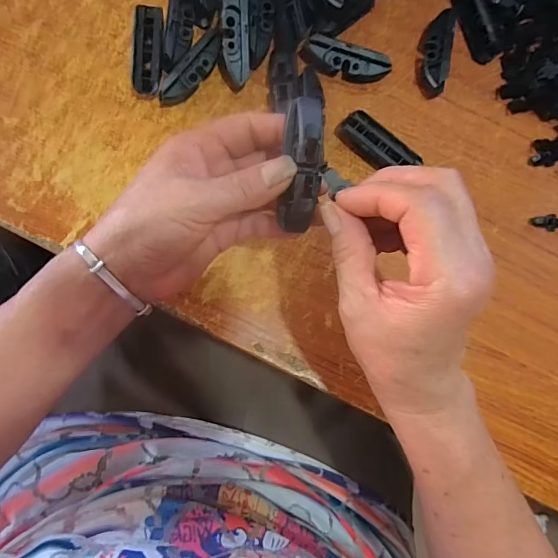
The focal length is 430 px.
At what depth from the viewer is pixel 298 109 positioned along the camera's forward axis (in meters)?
0.238

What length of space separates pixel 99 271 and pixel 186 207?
59mm

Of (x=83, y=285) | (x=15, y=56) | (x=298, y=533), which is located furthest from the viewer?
(x=15, y=56)

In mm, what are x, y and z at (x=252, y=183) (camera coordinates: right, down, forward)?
(-15, -53, 240)

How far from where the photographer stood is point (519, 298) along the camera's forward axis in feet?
1.178

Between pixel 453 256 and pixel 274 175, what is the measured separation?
0.103 m

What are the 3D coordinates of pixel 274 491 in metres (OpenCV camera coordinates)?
(-0.004, 0.174, 0.348)

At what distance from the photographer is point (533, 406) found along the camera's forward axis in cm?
34.7

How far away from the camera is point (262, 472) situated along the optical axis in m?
0.363

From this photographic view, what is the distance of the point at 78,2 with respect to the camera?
13.96 inches

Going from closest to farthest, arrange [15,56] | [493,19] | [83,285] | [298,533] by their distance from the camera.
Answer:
1. [83,285]
2. [298,533]
3. [15,56]
4. [493,19]

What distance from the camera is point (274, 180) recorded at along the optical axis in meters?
0.241

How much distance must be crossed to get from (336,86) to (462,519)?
1.071 ft

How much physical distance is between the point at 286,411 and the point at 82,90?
340 mm

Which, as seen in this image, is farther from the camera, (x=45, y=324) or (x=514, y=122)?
(x=514, y=122)

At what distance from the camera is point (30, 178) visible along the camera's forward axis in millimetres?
324

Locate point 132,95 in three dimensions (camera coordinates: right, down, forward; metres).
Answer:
(-0.118, -0.147, 0.346)

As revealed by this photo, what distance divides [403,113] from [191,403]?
0.324 m

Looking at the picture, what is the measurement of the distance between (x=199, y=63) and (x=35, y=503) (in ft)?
1.217

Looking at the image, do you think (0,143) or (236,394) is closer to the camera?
(0,143)

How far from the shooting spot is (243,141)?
26.3 centimetres

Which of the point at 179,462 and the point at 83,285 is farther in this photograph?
the point at 179,462

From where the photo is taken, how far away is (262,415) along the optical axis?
1.407 feet
